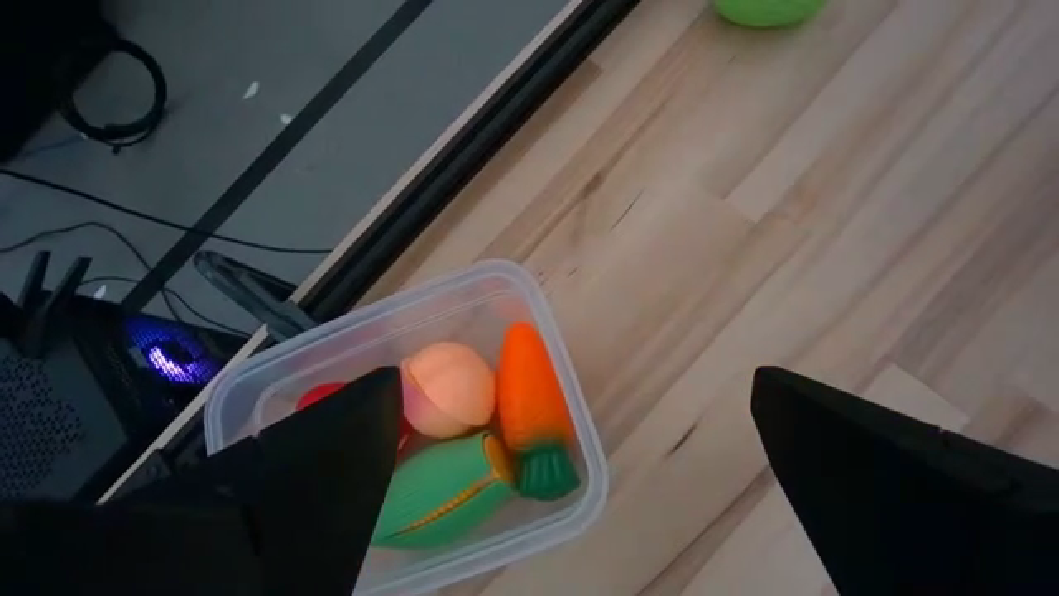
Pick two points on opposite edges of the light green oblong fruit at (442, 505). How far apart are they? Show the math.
True size ≈ 4.6 cm
Edges: (417, 453), (458, 536)
Size in the image = √((458 - 417)² + (536 - 453)²) = 93 px
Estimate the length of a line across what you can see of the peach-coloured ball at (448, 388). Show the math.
True size ≈ 4.8 cm
Edges: (445, 343), (453, 435)
Size in the image = √((453 - 445)² + (435 - 343)²) = 92 px
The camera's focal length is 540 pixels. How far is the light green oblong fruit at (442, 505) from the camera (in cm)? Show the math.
Distance from the camera = focal length × true size / size in the image = 540 × 4.6 / 93 = 26.7 cm
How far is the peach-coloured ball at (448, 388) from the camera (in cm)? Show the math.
Distance from the camera = focal length × true size / size in the image = 540 × 4.8 / 92 = 28.2 cm
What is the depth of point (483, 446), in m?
0.263
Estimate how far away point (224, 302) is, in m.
1.381
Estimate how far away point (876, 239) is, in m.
0.287
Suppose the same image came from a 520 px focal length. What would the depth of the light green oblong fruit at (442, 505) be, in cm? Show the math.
Distance from the camera = focal length × true size / size in the image = 520 × 4.6 / 93 = 25.7 cm
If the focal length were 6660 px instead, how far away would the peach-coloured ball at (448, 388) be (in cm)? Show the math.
Distance from the camera = focal length × true size / size in the image = 6660 × 4.8 / 92 = 347.5 cm
